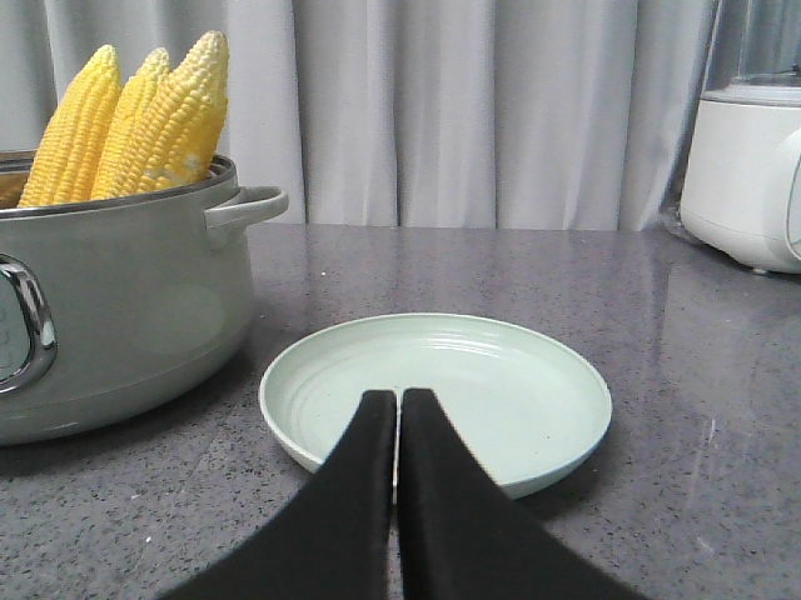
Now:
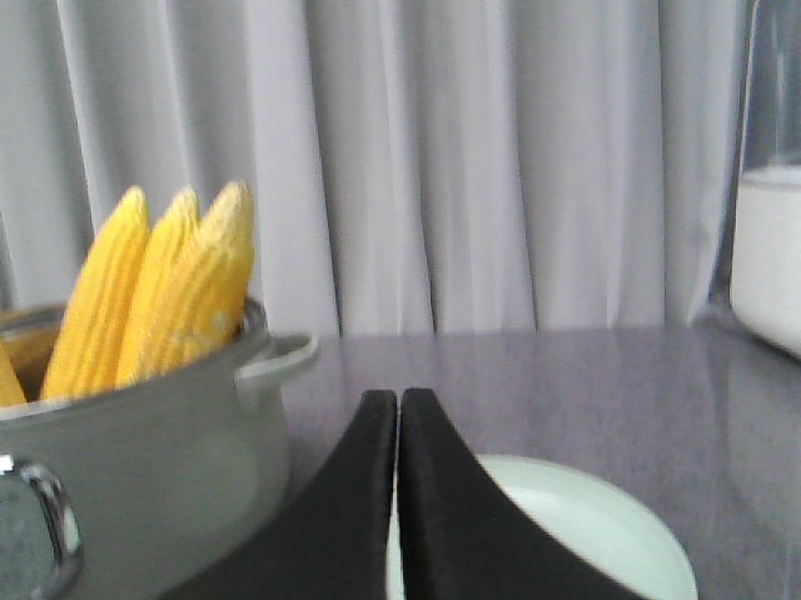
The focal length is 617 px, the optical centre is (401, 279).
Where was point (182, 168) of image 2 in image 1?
[150, 41]
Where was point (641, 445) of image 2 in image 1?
[580, 318]
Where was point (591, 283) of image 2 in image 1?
[552, 186]
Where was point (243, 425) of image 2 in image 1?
[211, 258]
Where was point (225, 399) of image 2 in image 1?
[195, 229]
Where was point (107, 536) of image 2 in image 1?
[81, 337]
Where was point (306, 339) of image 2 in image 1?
[274, 192]
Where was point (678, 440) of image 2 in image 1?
[614, 316]
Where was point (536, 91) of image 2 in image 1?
out of view
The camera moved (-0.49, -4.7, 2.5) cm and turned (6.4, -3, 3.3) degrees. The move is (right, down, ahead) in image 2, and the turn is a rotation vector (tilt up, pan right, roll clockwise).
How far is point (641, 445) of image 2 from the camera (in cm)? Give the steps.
Match in image 1: (580, 318)
Lens distortion: small
Without the rotation = (580, 318) rotated by (-6.4, 3, -3.3) degrees = (622, 378)
Disparity in y = 378 - 445 = -67 px
Pixels from centre = 378 - 279 = 99 px
Depth = (focal length * move down - pixels from centre * move ahead) / disparity = (617 * (-4.7) - 99 * 2.5) / (-67) = (-2899.9 - 247.5) / (-67) = -3147.4 / (-67) = 47.0 cm
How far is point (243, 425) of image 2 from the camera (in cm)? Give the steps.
Match in image 1: (211, 258)
Lens distortion: small
Without the rotation = (211, 258) rotated by (-6.4, 3, -3.3) degrees = (246, 337)
Disparity in y = 337 - 425 = -88 px
Pixels from centre = 337 - 279 = 58 px
Depth = (focal length * move down - pixels from centre * move ahead) / disparity = (617 * (-4.7) - 58 * 2.5) / (-88) = (-2899.9 - 145) / (-88) = -3044.9 / (-88) = 34.6 cm
